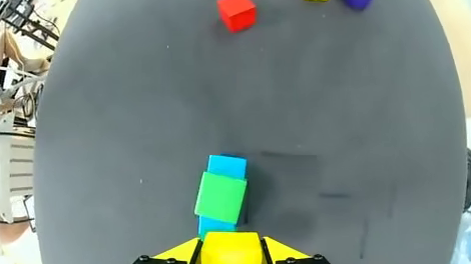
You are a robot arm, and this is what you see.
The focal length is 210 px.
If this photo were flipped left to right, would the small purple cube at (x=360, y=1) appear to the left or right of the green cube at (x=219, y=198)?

left

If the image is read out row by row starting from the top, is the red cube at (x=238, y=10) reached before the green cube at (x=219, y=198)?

yes

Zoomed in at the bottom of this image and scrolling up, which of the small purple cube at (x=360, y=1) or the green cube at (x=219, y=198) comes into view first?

the green cube

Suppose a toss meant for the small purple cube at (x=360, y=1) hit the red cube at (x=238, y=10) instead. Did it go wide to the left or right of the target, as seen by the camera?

left

